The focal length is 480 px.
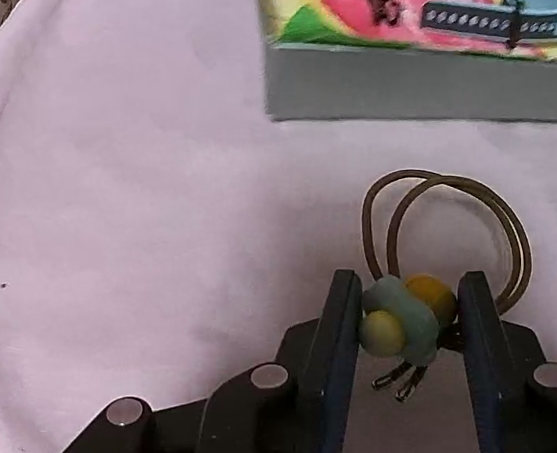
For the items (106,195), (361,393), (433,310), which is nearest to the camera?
(433,310)

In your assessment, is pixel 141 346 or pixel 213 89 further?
pixel 213 89

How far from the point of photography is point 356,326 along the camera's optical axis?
0.357ft

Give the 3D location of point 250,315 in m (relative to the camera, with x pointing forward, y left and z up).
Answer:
(0.146, 0.009, -0.027)

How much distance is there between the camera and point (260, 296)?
0.491 feet

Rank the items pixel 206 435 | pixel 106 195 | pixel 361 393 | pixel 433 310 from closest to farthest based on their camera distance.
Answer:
1. pixel 206 435
2. pixel 433 310
3. pixel 361 393
4. pixel 106 195

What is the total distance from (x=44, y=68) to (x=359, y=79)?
152 mm

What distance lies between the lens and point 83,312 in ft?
0.47

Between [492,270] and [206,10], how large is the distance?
0.632 ft

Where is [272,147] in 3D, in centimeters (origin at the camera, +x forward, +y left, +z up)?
(18.4, 0.3, 3.0)

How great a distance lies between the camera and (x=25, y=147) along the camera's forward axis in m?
0.18

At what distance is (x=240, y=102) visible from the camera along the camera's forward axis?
199mm

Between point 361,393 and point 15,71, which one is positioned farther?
point 15,71

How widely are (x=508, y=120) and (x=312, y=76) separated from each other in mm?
98

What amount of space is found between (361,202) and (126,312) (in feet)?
0.30

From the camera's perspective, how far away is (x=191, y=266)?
155 millimetres

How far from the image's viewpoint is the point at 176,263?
15.5 cm

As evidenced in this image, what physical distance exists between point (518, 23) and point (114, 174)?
0.21 metres

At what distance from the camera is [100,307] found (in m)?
0.14

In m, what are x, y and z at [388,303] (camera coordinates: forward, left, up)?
(0.111, -0.025, -0.018)

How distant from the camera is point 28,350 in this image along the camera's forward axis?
13.5 centimetres

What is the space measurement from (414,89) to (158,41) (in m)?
0.13
